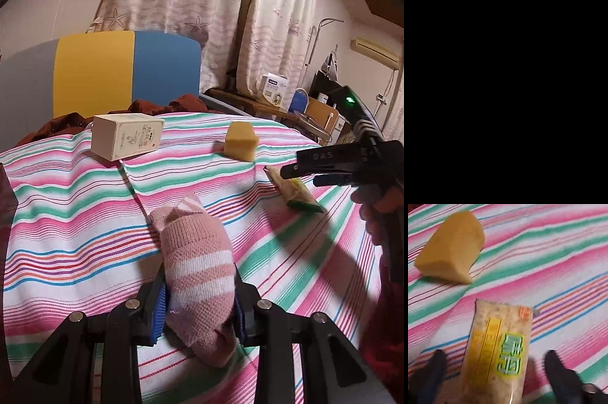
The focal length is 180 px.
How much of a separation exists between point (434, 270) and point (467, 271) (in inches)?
1.40

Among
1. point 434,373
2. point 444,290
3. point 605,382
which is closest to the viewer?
point 434,373

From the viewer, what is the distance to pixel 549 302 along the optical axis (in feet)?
0.576

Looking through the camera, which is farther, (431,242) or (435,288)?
(435,288)

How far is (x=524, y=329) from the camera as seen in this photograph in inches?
5.50

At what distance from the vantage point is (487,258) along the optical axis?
21.4cm

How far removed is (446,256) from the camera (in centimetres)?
15.4

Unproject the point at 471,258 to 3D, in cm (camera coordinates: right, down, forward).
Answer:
(-4.1, -5.2, 19.3)

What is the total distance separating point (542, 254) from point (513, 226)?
7.2 cm

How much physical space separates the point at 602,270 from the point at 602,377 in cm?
12.8

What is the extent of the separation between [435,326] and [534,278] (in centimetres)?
11.6

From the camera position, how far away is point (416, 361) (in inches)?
5.77

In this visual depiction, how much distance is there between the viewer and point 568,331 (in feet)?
0.517

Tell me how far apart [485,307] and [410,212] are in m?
0.292

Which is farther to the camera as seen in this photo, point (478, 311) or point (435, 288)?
point (435, 288)

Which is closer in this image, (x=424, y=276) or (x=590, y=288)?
(x=590, y=288)

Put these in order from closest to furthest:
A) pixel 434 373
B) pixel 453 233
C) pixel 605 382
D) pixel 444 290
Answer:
pixel 434 373 < pixel 605 382 < pixel 453 233 < pixel 444 290

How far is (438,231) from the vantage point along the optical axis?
0.178 metres

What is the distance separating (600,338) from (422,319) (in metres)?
0.182

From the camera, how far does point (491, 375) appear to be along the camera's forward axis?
12.1 centimetres

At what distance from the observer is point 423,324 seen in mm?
169

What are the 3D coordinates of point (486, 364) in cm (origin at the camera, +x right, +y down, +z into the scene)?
(-1.6, 4.5, 12.5)

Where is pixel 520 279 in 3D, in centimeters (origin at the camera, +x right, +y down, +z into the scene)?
(1.4, -2.7, 19.3)
